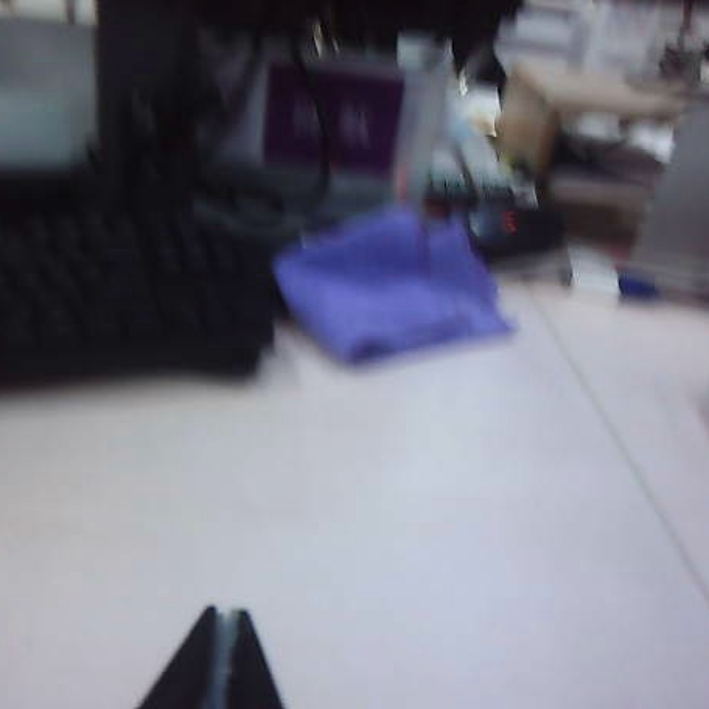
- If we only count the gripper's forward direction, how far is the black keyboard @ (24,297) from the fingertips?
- about 32.0 centimeters
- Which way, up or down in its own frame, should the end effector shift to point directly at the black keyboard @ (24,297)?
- down
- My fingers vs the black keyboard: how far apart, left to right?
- left: 15.8 centimeters
